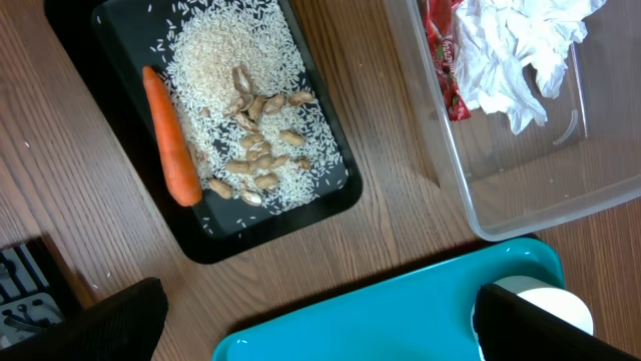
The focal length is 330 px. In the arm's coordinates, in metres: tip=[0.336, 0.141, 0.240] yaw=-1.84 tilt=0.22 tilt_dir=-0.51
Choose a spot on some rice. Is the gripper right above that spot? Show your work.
Rice: at (234, 34)
Going straight down, the gripper lands at: (308, 157)
Offset right in the image ≈ -0.068 m
Offset up in the image ≈ 0.115 m
Image right, in the arm's axes = (cos(yaw), sin(yaw)) = (cos(-1.84), sin(-1.84)) = (-0.266, -0.964)
Image up, in the arm's axes = (-sin(yaw), cos(yaw)) = (0.964, -0.266)
Move = offset right * image right + offset up * image up = -0.068 * (-0.266, -0.964) + 0.115 * (0.964, -0.266) = (0.129, 0.035) m
Goal = tip + move = (0.336, 0.141) + (0.129, 0.035) = (0.465, 0.176) m
Distance to move = sqrt(0.129^2 + 0.035^2) = 0.134 m
Lined up (within 0.02 m)? 0.134 >= 0.02, so no
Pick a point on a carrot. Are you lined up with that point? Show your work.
Carrot: at (181, 179)
Going straight down, the gripper lands at: (308, 157)
Offset right in the image ≈ -0.122 m
Offset up in the image ≈ -0.018 m
Image right, in the arm's axes = (cos(yaw), sin(yaw)) = (cos(-1.84), sin(-1.84)) = (-0.266, -0.964)
Image up, in the arm's axes = (-sin(yaw), cos(yaw)) = (0.964, -0.266)
Move = offset right * image right + offset up * image up = -0.122 * (-0.266, -0.964) + (-0.018) * (0.964, -0.266) = (0.015, 0.122) m
Goal = tip + move = (0.336, 0.141) + (0.015, 0.122) = (0.351, 0.263) m
Distance to move = sqrt(0.015^2 + 0.122^2) = 0.123 m
Lined up (within 0.02 m)? 0.123 >= 0.02, so no
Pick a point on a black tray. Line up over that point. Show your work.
Black tray: at (210, 242)
Going straight down, the gripper lands at: (308, 157)
Offset right in the image ≈ -0.105 m
Offset up in the image ≈ -0.092 m
Image right, in the arm's axes = (cos(yaw), sin(yaw)) = (cos(-1.84), sin(-1.84)) = (-0.266, -0.964)
Image up, in the arm's axes = (-sin(yaw), cos(yaw)) = (0.964, -0.266)
Move = offset right * image right + offset up * image up = -0.105 * (-0.266, -0.964) + (-0.092) * (0.964, -0.266) = (-0.061, 0.126) m
Goal = tip + move = (0.336, 0.141) + (-0.061, 0.126) = (0.275, 0.267) m
Distance to move = sqrt((-0.061)^2 + 0.126^2) = 0.140 m
Lined up before moving (within 0.02 m)? 0.140 >= 0.02, so no
